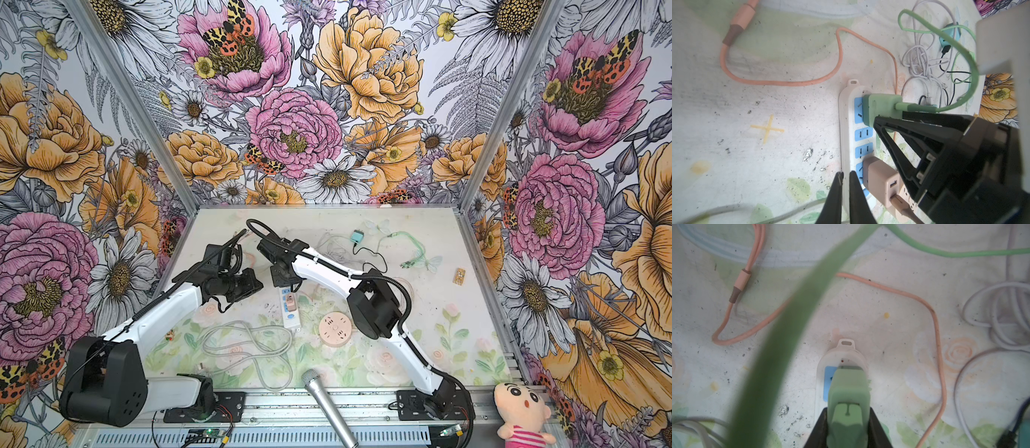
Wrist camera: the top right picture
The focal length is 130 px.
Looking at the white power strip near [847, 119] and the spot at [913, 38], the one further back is the spot at [913, 38].
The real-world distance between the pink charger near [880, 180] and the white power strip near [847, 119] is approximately 8.3 centimetres.
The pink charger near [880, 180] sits 16.1 centimetres from the camera.
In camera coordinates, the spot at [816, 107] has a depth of 17.3 centimetres.
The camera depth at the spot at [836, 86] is 18.5 centimetres.
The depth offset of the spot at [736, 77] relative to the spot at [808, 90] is -3.8 centimetres.
